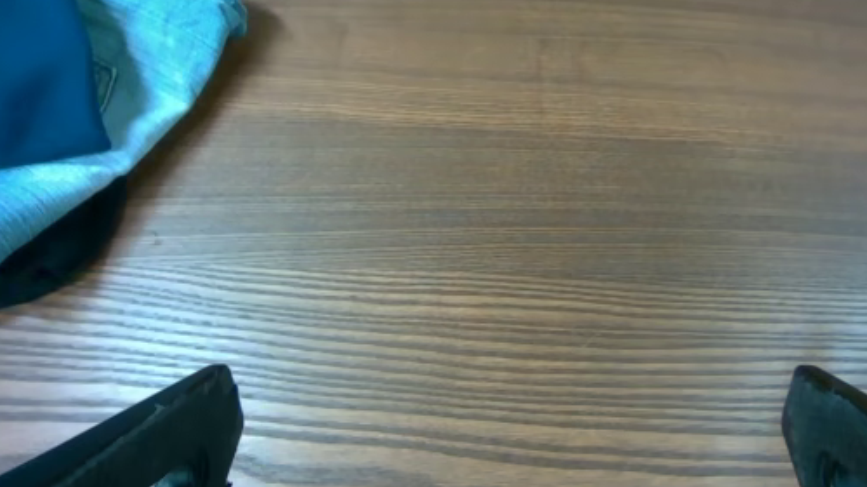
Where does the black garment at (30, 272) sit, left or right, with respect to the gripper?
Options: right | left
left
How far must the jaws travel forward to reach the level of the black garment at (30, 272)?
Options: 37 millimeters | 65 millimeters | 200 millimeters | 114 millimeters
200 millimeters
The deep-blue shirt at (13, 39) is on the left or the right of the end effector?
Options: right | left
left
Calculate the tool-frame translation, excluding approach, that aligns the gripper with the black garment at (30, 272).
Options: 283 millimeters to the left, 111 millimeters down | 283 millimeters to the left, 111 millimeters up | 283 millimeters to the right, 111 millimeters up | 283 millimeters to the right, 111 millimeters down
283 millimeters to the left, 111 millimeters down
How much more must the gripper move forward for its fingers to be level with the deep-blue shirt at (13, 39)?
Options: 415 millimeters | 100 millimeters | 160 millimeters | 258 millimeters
258 millimeters
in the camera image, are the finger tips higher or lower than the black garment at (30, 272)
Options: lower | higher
lower
